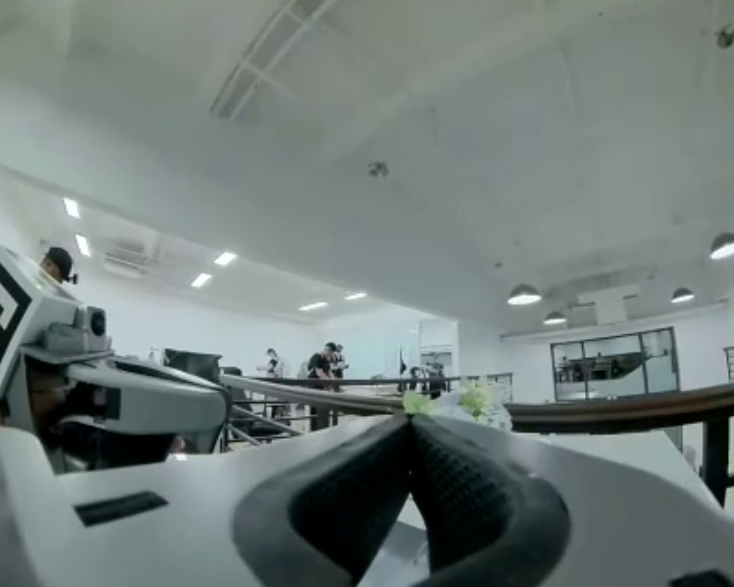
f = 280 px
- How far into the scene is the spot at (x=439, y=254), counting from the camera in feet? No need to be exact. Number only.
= 14
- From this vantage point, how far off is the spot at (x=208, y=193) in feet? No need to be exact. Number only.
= 8
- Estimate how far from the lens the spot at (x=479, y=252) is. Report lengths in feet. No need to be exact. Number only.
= 15
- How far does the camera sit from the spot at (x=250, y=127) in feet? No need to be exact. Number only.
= 8
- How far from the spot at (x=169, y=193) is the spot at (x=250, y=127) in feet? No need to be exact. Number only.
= 3
